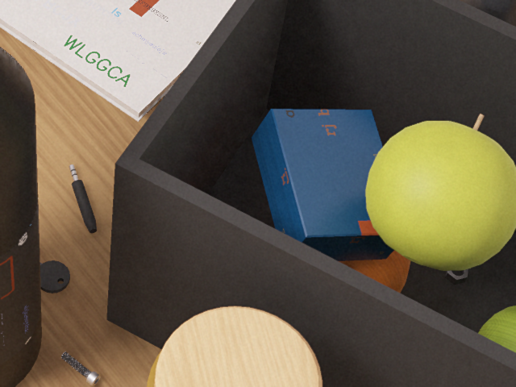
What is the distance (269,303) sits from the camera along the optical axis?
2.485 feet

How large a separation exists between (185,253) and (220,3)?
292mm

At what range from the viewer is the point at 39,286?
2.602 feet

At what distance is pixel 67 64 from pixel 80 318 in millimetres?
187

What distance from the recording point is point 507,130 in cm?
86.3

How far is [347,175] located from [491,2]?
0.470 ft

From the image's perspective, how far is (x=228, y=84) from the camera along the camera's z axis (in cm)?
83.4

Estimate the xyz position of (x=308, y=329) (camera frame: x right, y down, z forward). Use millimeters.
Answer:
(27, 72, 758)

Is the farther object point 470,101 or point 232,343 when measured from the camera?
point 470,101

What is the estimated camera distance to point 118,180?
738 mm

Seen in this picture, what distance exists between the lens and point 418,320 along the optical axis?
69.9 cm

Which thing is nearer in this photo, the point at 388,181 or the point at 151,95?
the point at 388,181

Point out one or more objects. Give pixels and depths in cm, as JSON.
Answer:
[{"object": "box", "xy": [321, 178], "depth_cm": 79.1}, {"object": "key", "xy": [53, 276], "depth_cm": 87.7}]

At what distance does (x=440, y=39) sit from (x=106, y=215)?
0.787 ft

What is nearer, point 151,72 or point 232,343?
point 232,343

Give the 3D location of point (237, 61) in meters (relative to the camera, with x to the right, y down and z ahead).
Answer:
(-0.012, -0.076, 0.828)

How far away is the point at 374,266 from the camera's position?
825mm

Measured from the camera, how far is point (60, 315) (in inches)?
34.16
